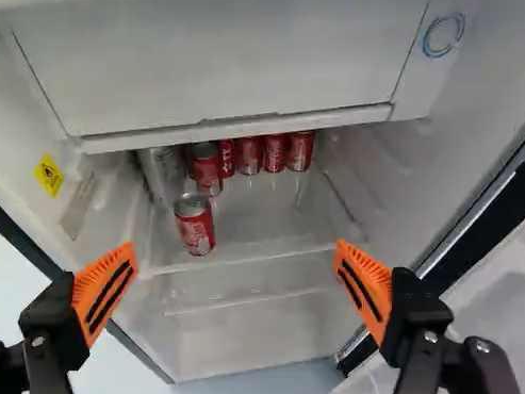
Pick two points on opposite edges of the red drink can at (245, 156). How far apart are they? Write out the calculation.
Real size ≈ 5.8 cm
Opposite edges: (235, 156), (262, 156)
Apparent size = 262 − 235 = 27 px
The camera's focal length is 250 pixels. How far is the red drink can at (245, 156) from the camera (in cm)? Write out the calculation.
Distance from the camera = focal length × real size ÷ apparent size = 250 × 5.8 ÷ 27 = 53.7 cm
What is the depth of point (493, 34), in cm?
20.3
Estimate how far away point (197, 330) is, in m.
0.667
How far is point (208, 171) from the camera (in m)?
0.488
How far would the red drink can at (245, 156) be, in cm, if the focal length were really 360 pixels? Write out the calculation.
Distance from the camera = focal length × real size ÷ apparent size = 360 × 5.8 ÷ 27 = 77.3 cm
